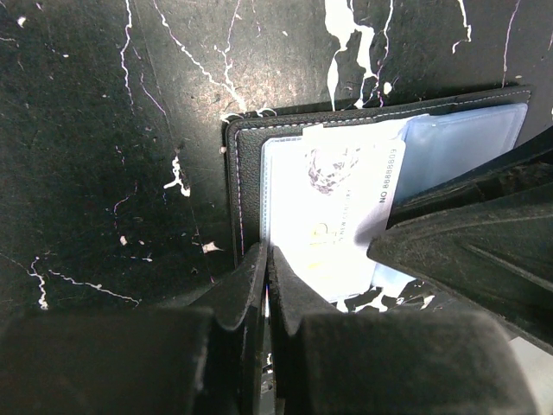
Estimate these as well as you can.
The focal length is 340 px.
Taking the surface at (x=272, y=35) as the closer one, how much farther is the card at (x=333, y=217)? 3.8cm more distance.
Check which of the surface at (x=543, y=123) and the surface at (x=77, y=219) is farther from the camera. I think the surface at (x=543, y=123).
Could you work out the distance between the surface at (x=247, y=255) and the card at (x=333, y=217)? I get 4.4cm.
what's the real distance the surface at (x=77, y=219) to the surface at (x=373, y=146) About 11.4cm apart.
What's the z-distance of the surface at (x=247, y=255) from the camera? 12.7cm.
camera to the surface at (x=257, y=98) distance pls It's roughly 11.9cm from the lens.
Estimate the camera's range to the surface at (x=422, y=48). 13.5cm, roughly.
